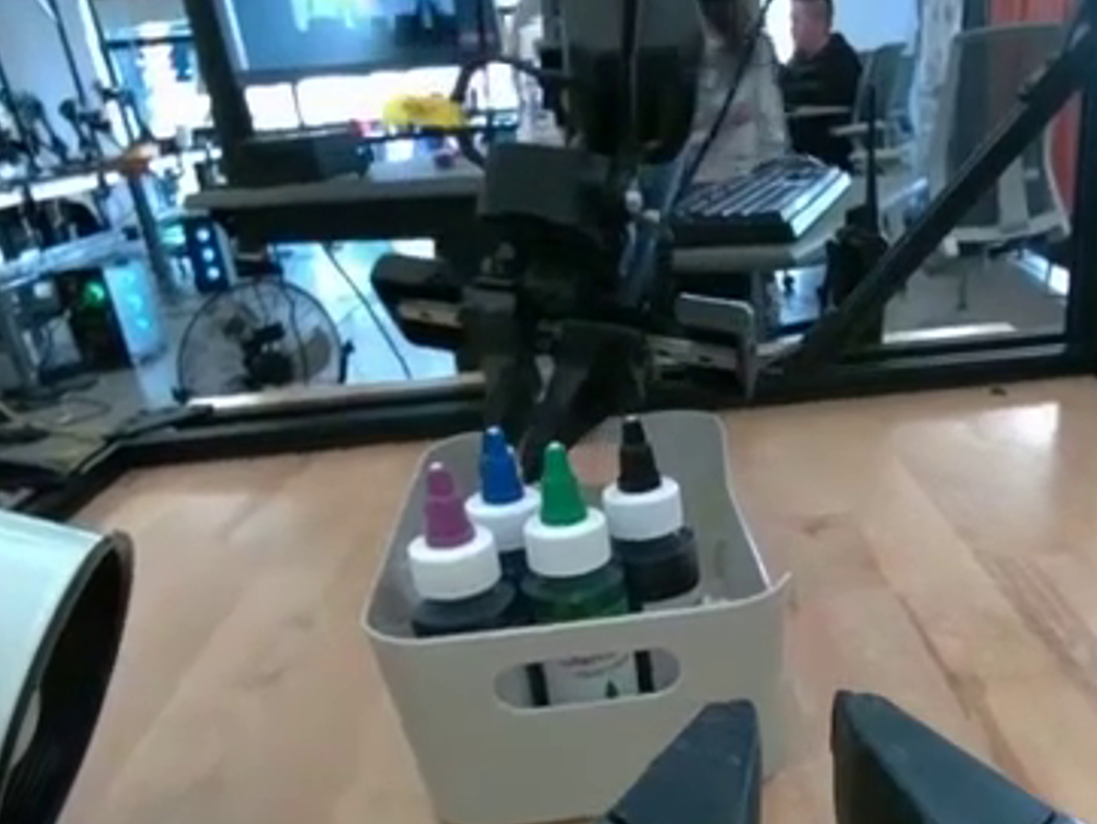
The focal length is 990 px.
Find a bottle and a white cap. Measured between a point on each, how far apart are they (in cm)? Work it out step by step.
Bottle: pixel (575, 585), depth ~ 31.9 cm
White cap: pixel (642, 512), depth ~ 33.7 cm
Gap in the image plane ~ 3.2 cm
Depth gap = 33.7 - 31.9 = 1.8 cm
Total distance = sqrt(gap in the image plane**2 + depth gap**2) = sqrt(3.2**2 + 1.8**2) = 3.7 cm
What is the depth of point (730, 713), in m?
0.101
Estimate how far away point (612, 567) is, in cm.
32.8
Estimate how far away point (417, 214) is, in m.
1.150
